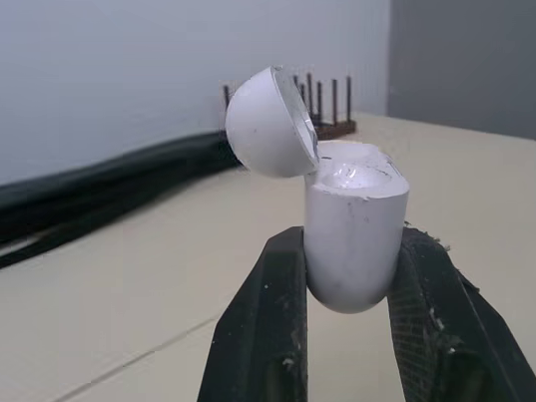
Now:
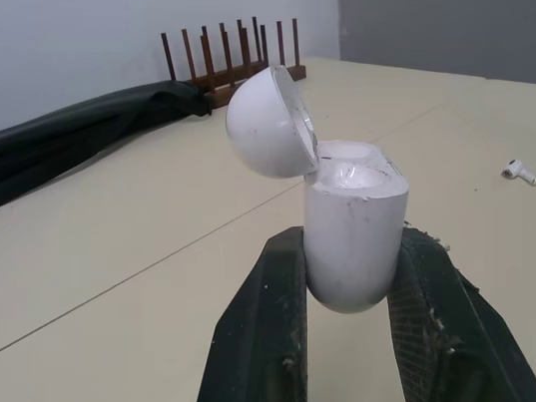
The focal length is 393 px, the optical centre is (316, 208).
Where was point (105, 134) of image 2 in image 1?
[167, 178]
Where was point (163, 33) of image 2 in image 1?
[225, 86]
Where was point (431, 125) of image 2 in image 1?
[489, 187]
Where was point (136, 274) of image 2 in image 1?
[194, 324]
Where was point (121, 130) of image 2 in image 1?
[181, 175]
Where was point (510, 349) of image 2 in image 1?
on the gripper
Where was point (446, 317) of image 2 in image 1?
on the gripper
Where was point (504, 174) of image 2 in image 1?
out of view
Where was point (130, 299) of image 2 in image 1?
[188, 350]
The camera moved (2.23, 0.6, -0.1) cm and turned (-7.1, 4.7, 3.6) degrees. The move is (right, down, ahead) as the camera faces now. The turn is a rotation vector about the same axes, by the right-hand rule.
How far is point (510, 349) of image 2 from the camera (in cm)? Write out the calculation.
Same point in image 1: it moves with the camera, so can't triangulate
Estimated depth ≈ 6.0 cm
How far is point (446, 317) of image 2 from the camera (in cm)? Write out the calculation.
Same point in image 1: it moves with the camera, so can't triangulate
Estimated depth ≈ 6.3 cm
